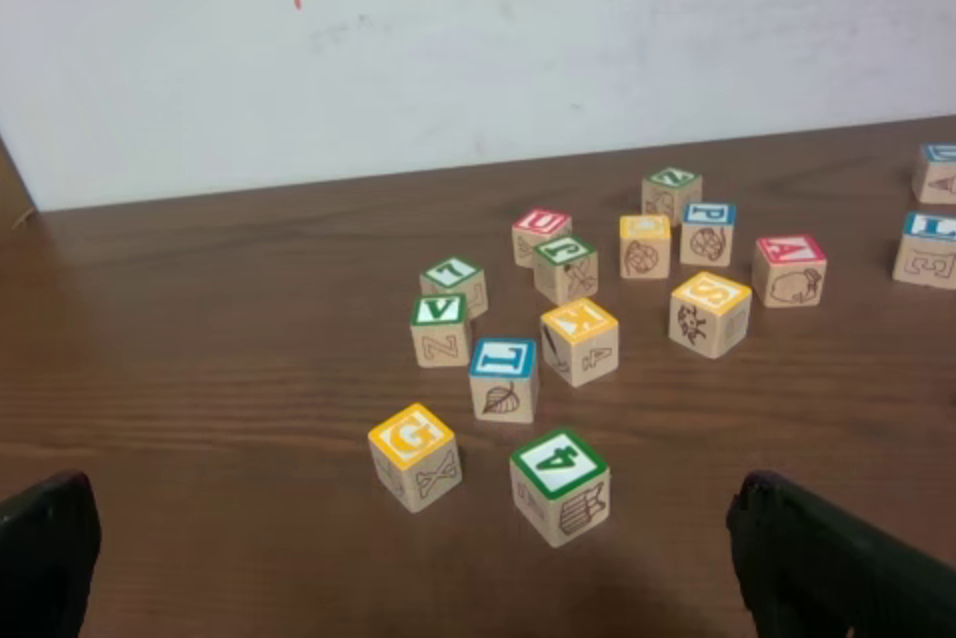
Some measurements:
Q: What depth does the camera see the yellow-topped cube at (713, 299) at? No need to be exact.
A: It's roughly 34 cm from the lens.
Q: I'd like to know the width of the yellow-topped cube at (713, 299). No need to be exact.
A: 4 cm, roughly.
Q: Tell me how far into the scene the green-lettered cube at (561, 477) sits, measured from the camera. No need to be exact.
A: It's about 26 cm away.
